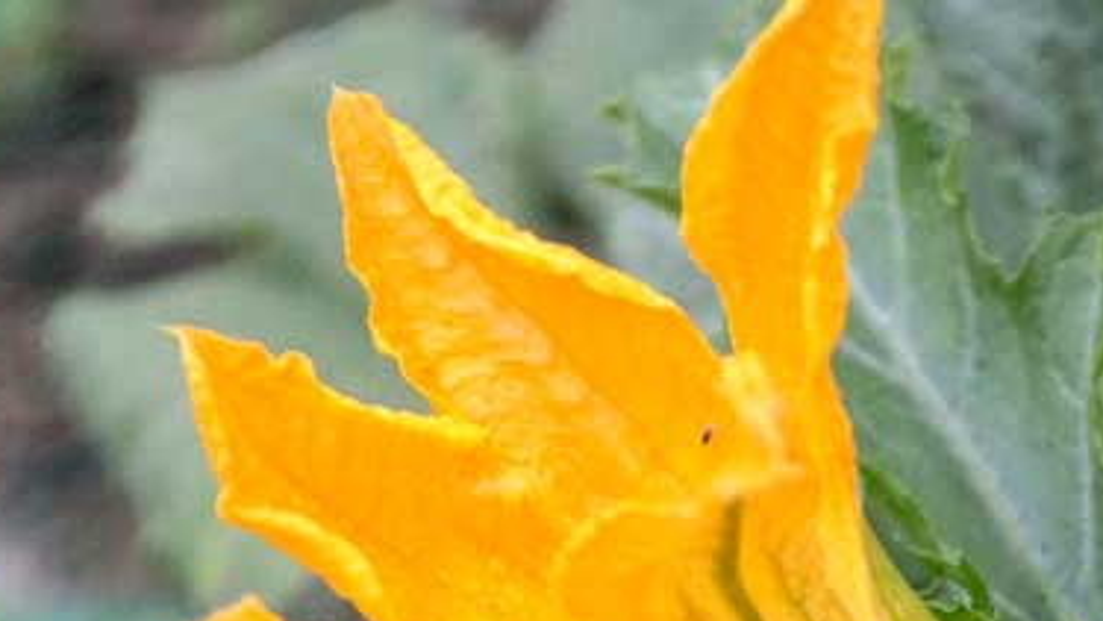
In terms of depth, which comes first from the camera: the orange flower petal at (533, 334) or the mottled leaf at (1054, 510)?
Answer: Looks like the orange flower petal.
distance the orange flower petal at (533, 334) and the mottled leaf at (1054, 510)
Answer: 168 mm
